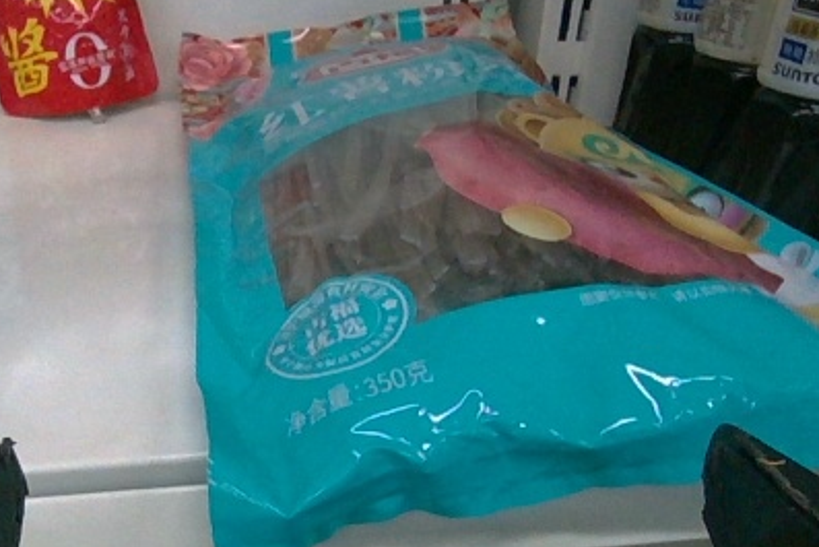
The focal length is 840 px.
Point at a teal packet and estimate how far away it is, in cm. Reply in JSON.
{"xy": [477, 310], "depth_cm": 22.0}
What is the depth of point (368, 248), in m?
0.263
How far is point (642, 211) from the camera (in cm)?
26.6
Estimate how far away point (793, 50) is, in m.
0.362
